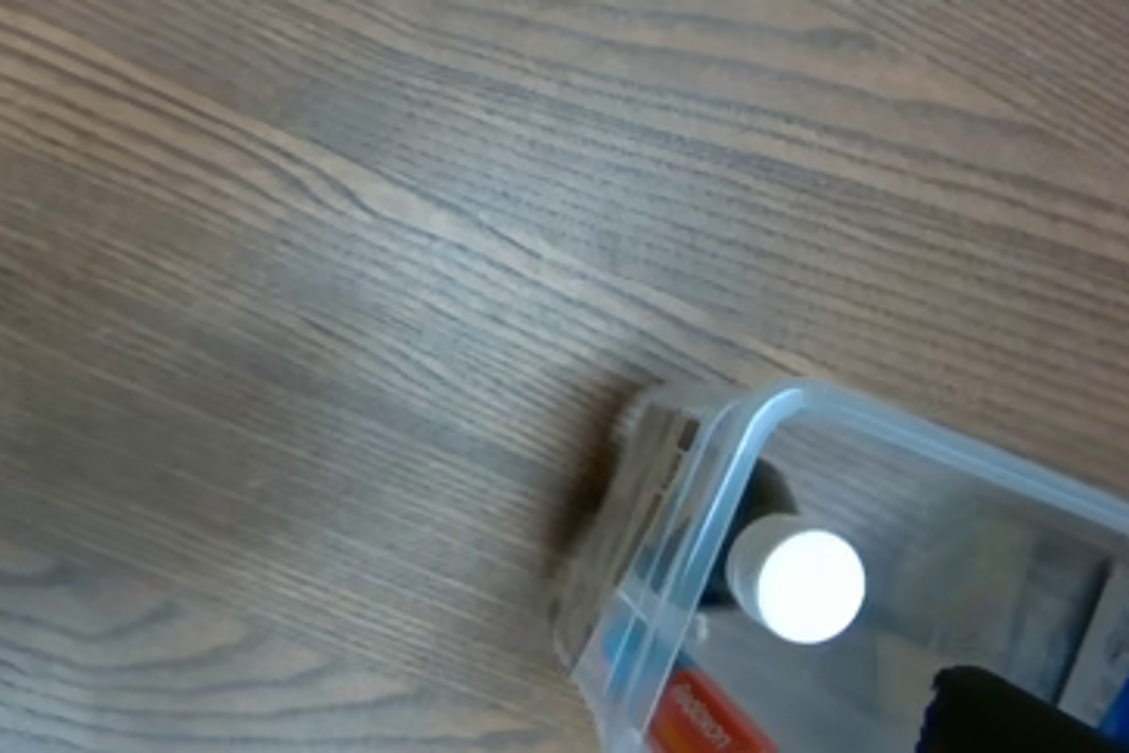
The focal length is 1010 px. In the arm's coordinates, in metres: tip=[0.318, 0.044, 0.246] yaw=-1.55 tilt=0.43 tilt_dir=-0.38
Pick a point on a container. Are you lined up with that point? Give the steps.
Container: at (993, 542)
Spot straight below the gripper: (298, 397)
Offset right in the image ~ 0.271 m
Offset up in the image ~ -0.060 m
Image right, in the arm's axes = (cos(yaw), sin(yaw)) = (cos(-1.55), sin(-1.55)) = (0.021, -1.000)
Image up, in the arm's axes = (-sin(yaw), cos(yaw)) = (1.000, 0.021)
Move = offset right * image right + offset up * image up = 0.271 * (0.021, -1.000) + (-0.060) * (1.000, 0.021) = (-0.054, -0.272) m
Target = tip + move = (0.318, 0.044) + (-0.054, -0.272) = (0.264, -0.228) m
Length of the move = sqrt((-0.054)**2 + (-0.272)**2) = 0.277 m
Lined up (within 0.02 m)? 0.277 >= 0.02, so no
